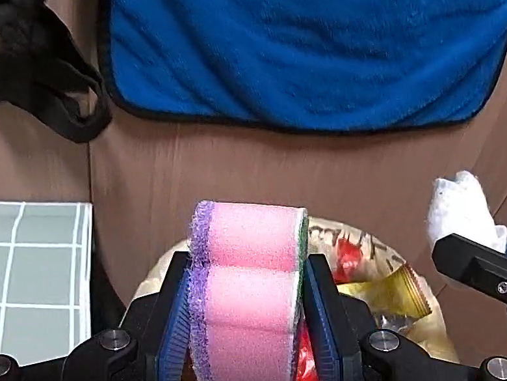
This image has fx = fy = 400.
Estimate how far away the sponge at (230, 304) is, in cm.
10.3
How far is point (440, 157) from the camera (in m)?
0.391
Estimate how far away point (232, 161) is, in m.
0.322
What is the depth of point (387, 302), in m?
0.288
